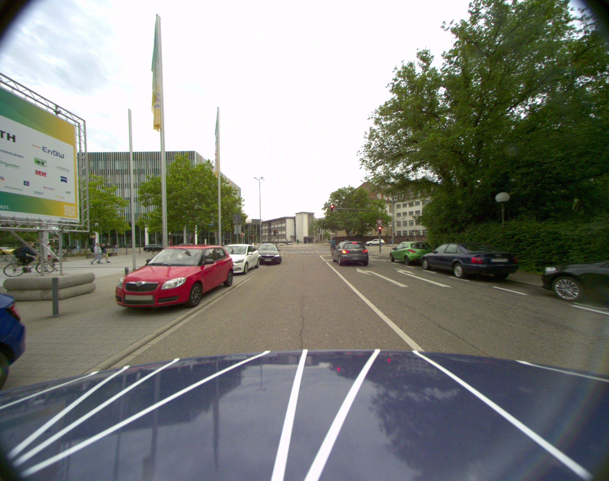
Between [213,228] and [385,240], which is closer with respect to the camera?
[213,228]

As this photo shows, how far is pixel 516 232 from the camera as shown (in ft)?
32.8

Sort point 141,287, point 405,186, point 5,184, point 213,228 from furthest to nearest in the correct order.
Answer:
1. point 213,228
2. point 405,186
3. point 5,184
4. point 141,287

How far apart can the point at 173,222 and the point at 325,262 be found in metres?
17.6

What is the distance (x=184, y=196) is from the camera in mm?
22465

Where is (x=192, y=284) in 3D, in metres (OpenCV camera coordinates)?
(-2.72, 0.99, 5.13)

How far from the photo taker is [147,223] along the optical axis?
22021 mm

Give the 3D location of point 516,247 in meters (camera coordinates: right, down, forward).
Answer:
(9.67, 0.20, 9.81)

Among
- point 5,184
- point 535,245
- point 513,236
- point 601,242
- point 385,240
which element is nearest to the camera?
point 5,184

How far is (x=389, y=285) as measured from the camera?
7645 mm

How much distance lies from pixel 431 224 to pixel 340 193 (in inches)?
1758

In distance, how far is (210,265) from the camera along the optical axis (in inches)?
263

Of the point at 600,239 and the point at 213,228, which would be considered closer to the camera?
the point at 600,239

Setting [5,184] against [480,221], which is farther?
[480,221]

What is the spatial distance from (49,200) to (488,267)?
1362 centimetres

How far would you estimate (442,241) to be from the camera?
15.3 m

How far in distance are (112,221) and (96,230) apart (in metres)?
2.59

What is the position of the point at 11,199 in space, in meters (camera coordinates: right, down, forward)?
(-7.00, -1.03, 5.09)

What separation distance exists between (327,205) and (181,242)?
49.2 meters

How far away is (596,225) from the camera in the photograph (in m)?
7.13

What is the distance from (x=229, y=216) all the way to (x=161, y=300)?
2227 centimetres

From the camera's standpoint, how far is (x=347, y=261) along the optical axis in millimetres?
12281

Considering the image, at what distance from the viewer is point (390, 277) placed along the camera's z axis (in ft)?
30.9
